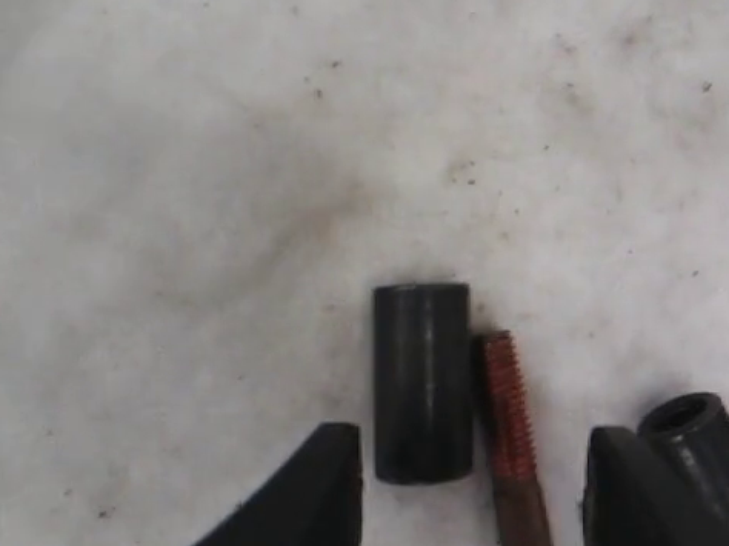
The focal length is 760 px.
Does the black sleeve near (420,382) measure more than 30 mm in width? Write 1 for yes and 0 for no. 0
which way should the rust-coloured bolt near (512,482) move sideways to be horizontally centered in the image? one word please. left
